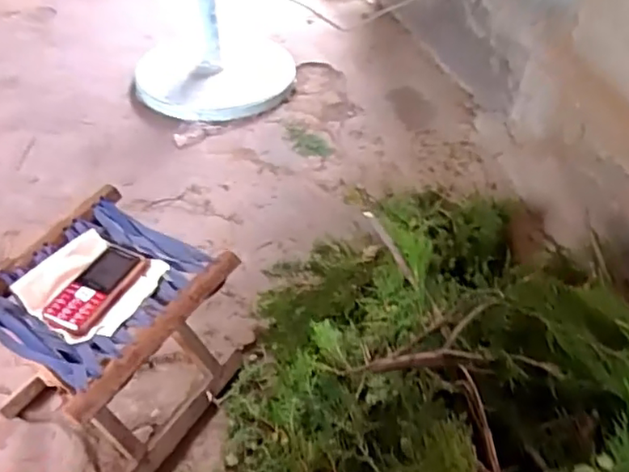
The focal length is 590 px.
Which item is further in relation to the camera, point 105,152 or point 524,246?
point 105,152

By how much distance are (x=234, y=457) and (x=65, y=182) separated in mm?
735

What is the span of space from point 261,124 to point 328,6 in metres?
0.72

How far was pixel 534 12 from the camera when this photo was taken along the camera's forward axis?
3.817 feet

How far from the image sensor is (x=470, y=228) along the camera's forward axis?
94.1 cm

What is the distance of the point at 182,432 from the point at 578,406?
1.634 ft

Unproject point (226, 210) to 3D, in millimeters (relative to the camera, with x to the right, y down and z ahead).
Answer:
(-166, -48, 1115)

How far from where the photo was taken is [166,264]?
27.88 inches

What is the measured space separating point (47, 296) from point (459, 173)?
0.84 meters

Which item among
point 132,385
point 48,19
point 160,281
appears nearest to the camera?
point 160,281

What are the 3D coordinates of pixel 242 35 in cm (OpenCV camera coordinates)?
(-16.7, -46.3, 135.8)

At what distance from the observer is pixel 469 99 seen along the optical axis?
4.473 feet

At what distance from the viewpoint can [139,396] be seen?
84.1cm

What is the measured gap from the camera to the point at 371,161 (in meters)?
1.24

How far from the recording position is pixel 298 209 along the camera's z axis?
1.11 m

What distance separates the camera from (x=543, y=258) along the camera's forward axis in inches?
41.63

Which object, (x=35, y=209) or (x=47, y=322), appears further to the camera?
(x=35, y=209)

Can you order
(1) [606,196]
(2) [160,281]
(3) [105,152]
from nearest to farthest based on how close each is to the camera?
(2) [160,281]
(1) [606,196]
(3) [105,152]

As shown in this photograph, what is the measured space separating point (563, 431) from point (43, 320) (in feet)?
1.78

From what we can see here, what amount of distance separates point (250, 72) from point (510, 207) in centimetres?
65.5

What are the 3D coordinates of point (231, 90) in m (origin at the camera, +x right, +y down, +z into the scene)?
(-0.186, -0.325, 1.319)

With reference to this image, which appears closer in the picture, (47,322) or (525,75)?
(47,322)

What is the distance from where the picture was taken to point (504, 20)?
4.098 feet
